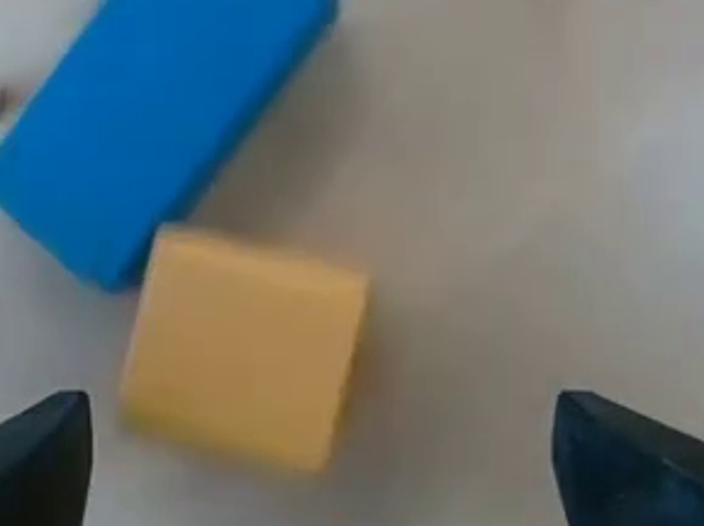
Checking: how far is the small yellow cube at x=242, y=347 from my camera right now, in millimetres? about 109mm
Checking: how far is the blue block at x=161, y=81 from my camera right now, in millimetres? about 120mm
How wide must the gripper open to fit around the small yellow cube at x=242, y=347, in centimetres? about 3cm
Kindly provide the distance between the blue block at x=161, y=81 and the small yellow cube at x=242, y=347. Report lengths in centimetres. about 4cm
